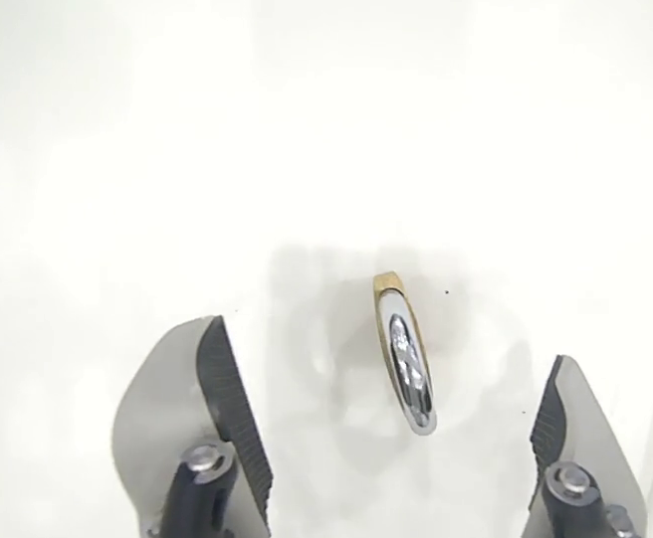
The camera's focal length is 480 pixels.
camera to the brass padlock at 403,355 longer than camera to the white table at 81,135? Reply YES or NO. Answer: NO
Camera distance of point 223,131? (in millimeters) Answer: The depth is 169 mm.
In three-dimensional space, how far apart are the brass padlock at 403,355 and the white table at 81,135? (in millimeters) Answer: Best guess: 133 mm.
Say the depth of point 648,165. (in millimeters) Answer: 151 mm from the camera.
